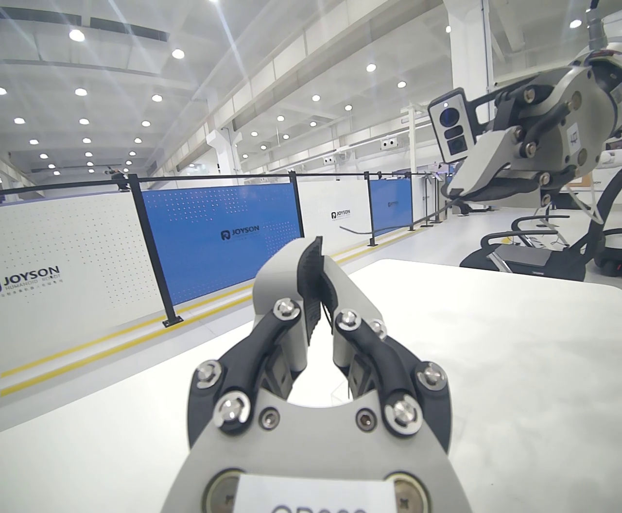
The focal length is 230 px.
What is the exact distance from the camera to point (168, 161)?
6.257 meters

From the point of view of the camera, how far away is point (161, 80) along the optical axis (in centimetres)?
411.4

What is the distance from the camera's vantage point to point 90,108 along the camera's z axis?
13.713 feet

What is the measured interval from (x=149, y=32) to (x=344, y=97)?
11.724 ft

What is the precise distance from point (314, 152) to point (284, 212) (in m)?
3.965

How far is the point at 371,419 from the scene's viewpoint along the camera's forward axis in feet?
0.202

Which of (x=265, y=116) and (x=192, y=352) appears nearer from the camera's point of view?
(x=192, y=352)

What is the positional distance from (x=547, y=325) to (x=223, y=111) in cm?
645.9

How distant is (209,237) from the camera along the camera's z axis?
83.24 inches

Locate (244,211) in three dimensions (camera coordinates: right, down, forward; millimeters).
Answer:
(-716, -458, 2325)

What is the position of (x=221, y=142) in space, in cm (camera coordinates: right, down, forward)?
(-229.7, -278.9, 555.8)

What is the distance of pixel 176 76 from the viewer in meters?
4.136

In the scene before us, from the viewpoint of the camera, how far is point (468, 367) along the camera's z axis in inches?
11.82

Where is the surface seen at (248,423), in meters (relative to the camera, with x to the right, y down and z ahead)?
(-0.018, 0.043, 0.059)

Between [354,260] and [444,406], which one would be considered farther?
[354,260]

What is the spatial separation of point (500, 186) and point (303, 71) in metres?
5.614

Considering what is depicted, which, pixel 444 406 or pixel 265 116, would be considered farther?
pixel 265 116

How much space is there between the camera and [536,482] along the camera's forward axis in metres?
0.158

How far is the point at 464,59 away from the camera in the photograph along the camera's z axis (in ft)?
10.387

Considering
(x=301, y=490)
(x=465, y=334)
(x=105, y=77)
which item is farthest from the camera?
(x=105, y=77)

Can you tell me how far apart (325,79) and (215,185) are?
4073mm

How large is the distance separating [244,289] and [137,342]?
3.386ft

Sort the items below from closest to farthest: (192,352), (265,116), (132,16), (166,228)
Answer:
1. (192,352)
2. (166,228)
3. (132,16)
4. (265,116)
